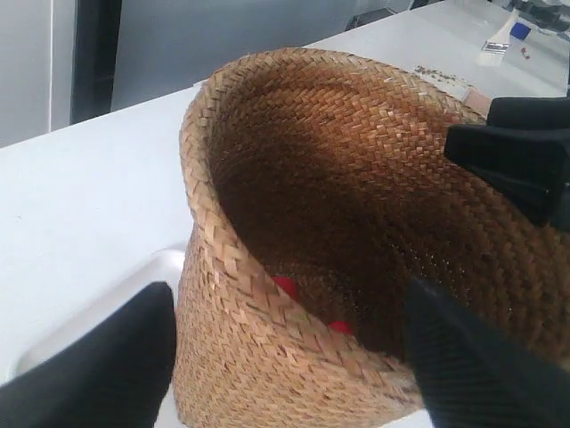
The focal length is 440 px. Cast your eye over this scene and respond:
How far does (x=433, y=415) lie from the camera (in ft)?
0.337

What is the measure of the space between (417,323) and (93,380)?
0.074m

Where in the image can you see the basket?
[268, 358]

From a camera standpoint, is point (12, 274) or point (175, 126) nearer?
point (12, 274)

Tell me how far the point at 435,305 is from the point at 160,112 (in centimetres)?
60.7

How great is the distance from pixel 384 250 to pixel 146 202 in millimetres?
273

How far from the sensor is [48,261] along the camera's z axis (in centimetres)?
41.2

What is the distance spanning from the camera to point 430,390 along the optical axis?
103mm

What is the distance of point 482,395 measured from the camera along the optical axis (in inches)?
3.08

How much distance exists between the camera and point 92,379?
0.074m

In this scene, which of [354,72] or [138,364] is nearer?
[138,364]

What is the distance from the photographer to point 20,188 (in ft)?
1.535

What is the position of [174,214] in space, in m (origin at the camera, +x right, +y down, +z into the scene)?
(-0.124, 0.023, 0.497)

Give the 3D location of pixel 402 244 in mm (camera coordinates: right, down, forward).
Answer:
(102, 43, 378)

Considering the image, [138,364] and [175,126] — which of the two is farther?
[175,126]

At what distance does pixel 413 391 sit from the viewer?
0.449 ft

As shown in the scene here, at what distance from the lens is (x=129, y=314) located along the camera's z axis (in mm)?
97

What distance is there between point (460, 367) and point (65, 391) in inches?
2.82
